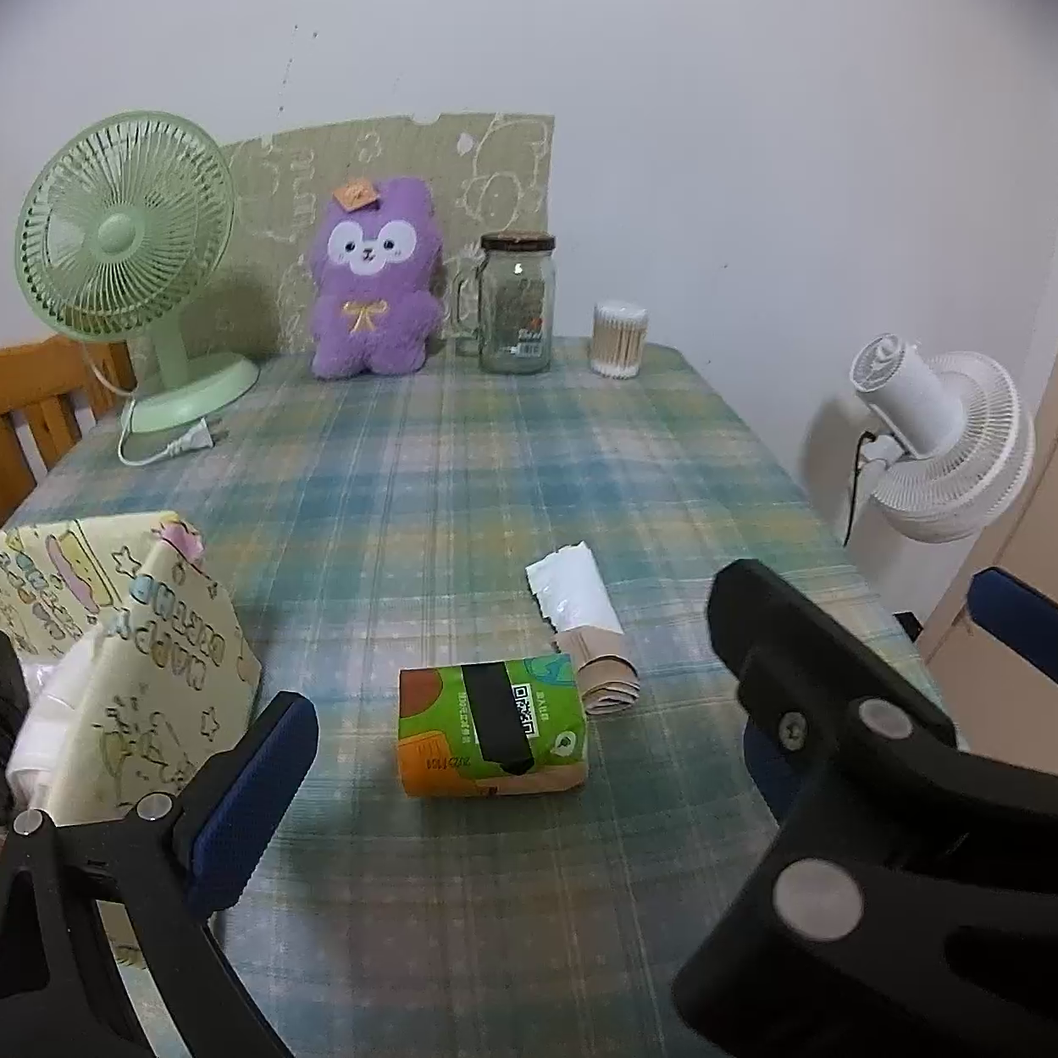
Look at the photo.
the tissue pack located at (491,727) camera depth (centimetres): 18.8
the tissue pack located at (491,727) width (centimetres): 7.1
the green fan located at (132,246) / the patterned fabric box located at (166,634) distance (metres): 0.375
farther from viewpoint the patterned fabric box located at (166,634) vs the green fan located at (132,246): green fan
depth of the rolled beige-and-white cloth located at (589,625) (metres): 0.241
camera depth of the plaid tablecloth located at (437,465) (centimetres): 37.2
